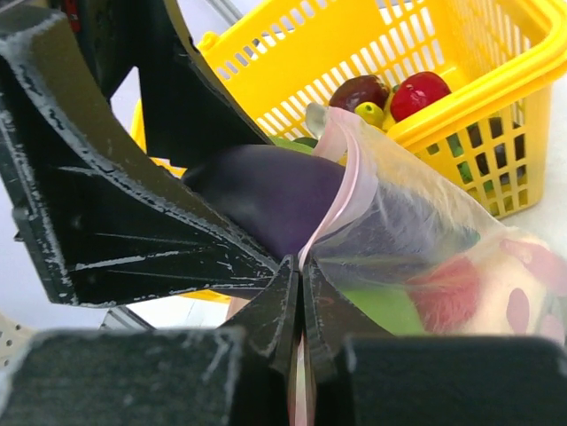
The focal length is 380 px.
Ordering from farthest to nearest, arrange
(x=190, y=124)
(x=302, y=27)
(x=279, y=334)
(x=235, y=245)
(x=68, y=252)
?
(x=302, y=27)
(x=190, y=124)
(x=235, y=245)
(x=68, y=252)
(x=279, y=334)

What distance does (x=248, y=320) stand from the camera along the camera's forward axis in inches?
3.26

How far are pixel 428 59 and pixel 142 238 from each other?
51.9cm

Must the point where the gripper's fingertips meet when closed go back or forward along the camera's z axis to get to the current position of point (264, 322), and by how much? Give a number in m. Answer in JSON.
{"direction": "back", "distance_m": 0.067}

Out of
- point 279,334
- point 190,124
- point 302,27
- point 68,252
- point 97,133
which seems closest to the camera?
point 279,334

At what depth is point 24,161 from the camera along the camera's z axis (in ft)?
0.34

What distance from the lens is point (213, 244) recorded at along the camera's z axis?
0.489ft

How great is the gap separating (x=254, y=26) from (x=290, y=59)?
0.06m

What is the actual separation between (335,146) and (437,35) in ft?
1.38

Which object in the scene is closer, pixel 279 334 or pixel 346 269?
pixel 279 334

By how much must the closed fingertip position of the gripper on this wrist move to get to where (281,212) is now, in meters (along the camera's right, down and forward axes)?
(-0.008, -0.019, 0.008)

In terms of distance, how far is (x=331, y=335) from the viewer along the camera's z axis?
7.3 centimetres

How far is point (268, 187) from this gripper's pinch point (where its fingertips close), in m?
0.04

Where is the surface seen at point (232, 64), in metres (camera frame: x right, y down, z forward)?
(-0.068, -0.202, 0.523)

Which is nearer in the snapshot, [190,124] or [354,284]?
[354,284]

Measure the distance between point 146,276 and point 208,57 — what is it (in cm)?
42.9

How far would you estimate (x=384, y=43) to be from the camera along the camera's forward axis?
0.52 m

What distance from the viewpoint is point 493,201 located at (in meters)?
0.37

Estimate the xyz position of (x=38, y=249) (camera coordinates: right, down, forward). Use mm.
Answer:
(-77, 12, 123)

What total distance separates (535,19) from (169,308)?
0.68 metres

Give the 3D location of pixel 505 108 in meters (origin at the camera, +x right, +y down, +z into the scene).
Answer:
(0.147, -0.069, 0.243)

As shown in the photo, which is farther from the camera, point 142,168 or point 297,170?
point 297,170

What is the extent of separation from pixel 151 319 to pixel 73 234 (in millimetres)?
666

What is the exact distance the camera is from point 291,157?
173mm

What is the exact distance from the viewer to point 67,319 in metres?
0.83

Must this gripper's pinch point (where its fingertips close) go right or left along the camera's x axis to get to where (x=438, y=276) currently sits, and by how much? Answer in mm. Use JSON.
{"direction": "right", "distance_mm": 75}

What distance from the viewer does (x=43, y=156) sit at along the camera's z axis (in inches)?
4.23
